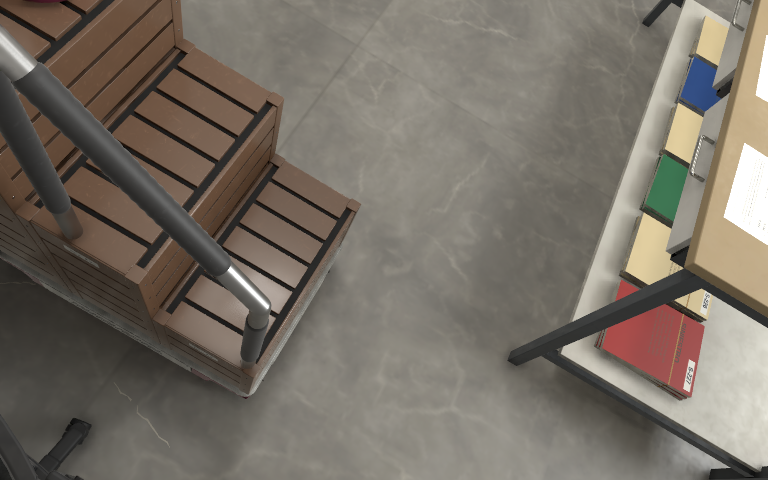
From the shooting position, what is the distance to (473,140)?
2151 mm

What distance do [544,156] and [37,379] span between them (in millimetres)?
1779

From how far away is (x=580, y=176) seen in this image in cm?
221.5

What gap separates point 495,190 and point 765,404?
106.7cm

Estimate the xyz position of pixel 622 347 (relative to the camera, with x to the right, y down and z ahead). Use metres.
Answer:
(0.690, 0.311, 1.699)

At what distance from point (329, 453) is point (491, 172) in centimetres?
111.0

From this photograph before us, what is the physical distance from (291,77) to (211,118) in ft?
2.985

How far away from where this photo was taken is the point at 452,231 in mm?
1979

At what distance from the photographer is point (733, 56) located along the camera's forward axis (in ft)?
4.987

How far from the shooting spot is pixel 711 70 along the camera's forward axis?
7.483ft

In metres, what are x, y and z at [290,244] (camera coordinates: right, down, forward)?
(-0.221, 0.011, 1.386)

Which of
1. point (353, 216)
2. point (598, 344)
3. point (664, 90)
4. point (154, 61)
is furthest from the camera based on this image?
point (664, 90)

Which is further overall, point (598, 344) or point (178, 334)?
point (598, 344)

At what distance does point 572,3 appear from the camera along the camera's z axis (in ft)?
8.479

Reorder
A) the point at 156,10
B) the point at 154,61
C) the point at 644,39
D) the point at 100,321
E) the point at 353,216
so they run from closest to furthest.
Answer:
the point at 156,10, the point at 154,61, the point at 353,216, the point at 100,321, the point at 644,39

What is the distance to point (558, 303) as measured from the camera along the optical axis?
197.7cm

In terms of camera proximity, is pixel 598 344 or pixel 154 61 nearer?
pixel 154 61

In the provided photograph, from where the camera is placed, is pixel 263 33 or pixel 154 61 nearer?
pixel 154 61

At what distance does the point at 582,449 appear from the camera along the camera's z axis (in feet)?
5.902

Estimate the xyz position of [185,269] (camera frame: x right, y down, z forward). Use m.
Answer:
(-0.435, 0.065, 1.286)

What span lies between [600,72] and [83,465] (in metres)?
2.309

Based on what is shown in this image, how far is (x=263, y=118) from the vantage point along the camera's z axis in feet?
4.055

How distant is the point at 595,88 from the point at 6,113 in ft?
7.286
